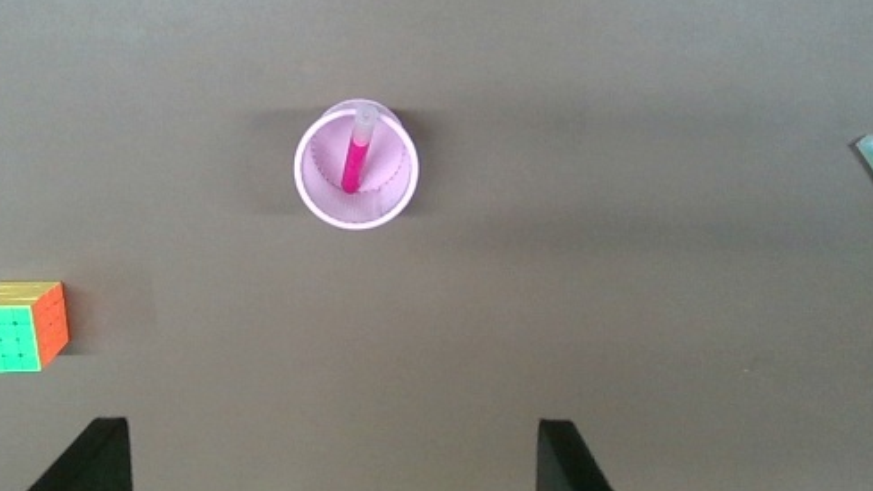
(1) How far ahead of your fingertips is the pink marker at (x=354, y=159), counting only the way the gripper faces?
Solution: 387 millimetres ahead.
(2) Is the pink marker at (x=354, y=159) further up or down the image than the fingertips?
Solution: The pink marker at (x=354, y=159) is further up in the image.
